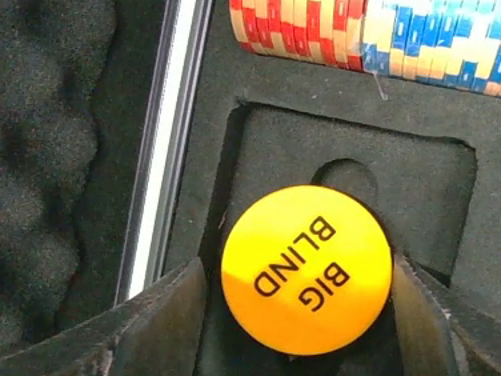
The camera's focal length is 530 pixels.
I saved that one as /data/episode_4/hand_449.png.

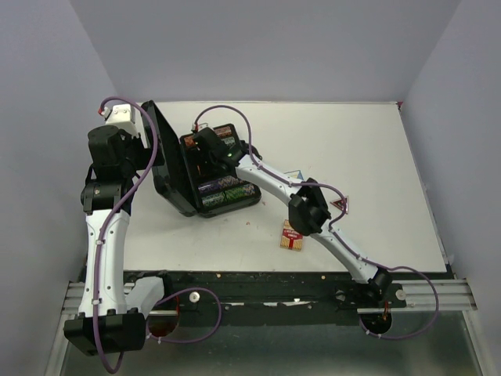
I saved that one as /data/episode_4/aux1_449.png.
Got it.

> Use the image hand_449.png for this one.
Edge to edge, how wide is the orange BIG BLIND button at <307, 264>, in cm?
about 4.6 cm
